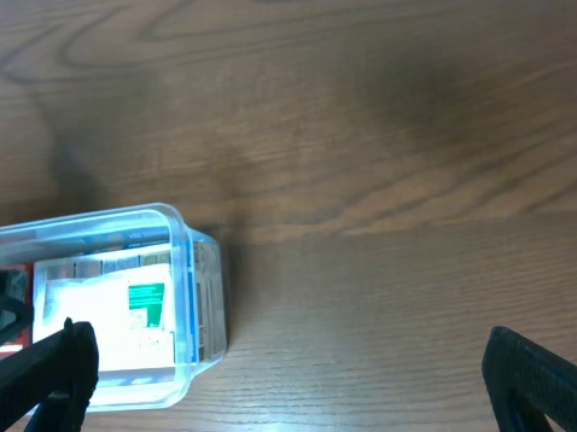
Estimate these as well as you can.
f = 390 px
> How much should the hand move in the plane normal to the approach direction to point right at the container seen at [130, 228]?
Left 12.5 cm / down 6.6 cm.
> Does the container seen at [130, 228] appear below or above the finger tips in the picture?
Above.
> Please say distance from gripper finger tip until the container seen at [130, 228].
24.4 cm.
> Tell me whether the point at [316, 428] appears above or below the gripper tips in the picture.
Below.
